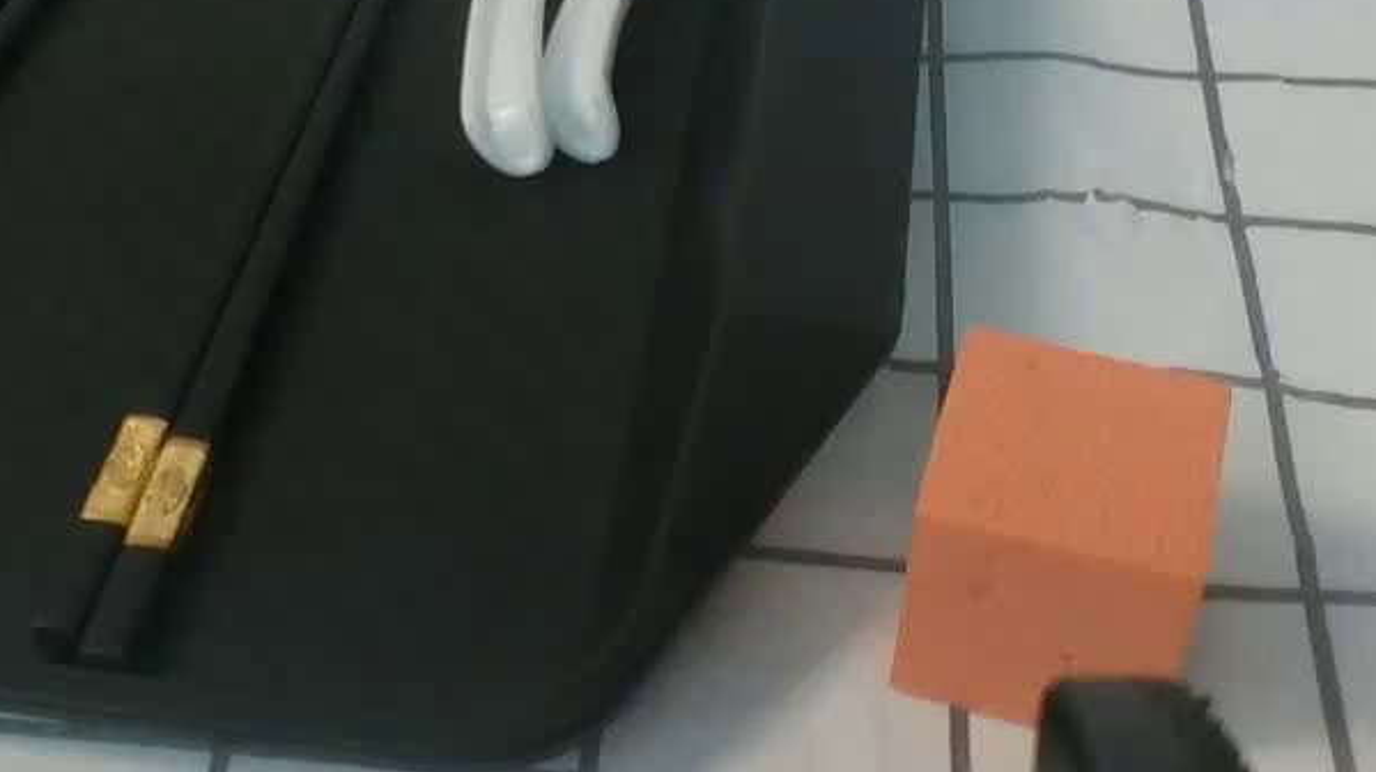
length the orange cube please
Roughly 4.8 centimeters at its longest.
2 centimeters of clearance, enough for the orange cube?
no
